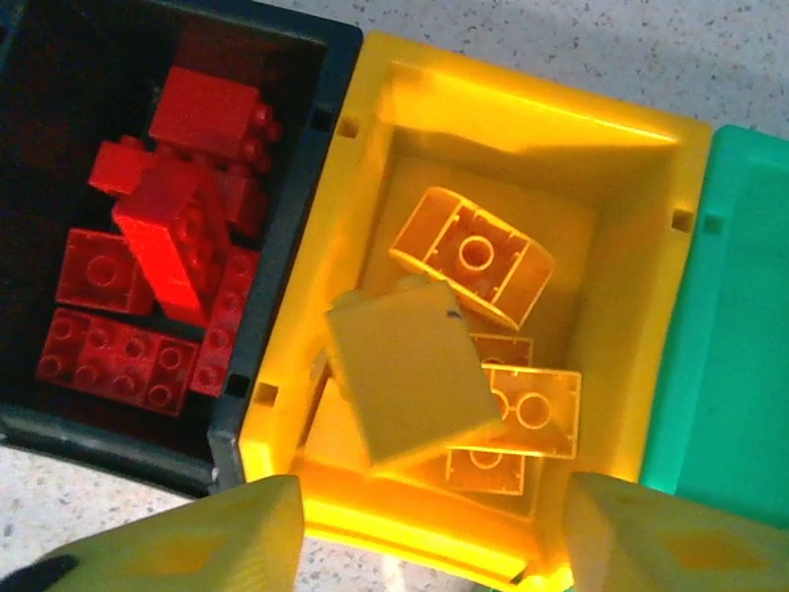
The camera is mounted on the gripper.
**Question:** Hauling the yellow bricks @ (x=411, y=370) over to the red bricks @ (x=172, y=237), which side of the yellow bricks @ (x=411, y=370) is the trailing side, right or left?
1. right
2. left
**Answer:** 1

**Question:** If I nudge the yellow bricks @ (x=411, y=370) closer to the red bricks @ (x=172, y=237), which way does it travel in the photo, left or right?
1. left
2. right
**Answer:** 1

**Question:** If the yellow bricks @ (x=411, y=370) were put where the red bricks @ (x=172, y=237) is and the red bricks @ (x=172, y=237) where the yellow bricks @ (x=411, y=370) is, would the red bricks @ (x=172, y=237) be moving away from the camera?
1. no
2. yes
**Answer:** 1

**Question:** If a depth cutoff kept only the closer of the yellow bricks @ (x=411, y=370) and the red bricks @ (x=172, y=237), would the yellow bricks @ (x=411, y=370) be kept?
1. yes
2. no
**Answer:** 1

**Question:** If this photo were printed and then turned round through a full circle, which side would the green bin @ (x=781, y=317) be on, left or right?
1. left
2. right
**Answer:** 2

